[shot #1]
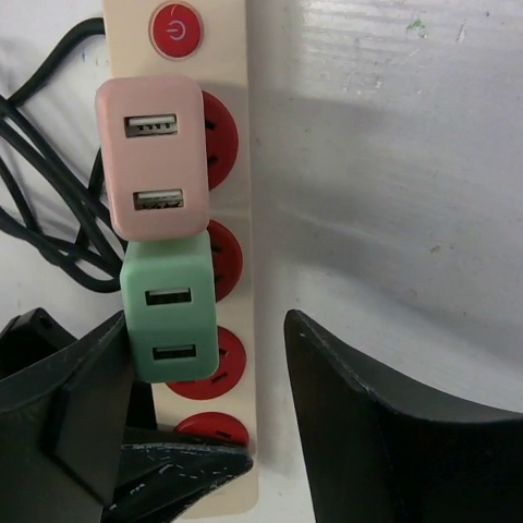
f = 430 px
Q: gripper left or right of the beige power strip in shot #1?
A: Right.
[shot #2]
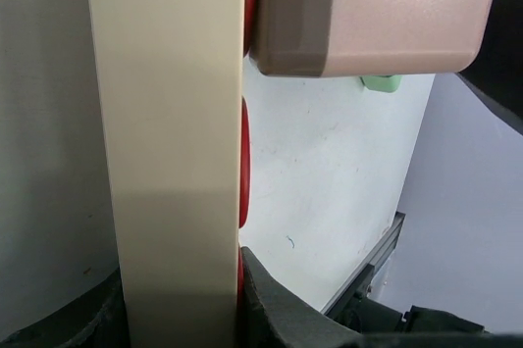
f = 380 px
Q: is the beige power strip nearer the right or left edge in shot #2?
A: Left.
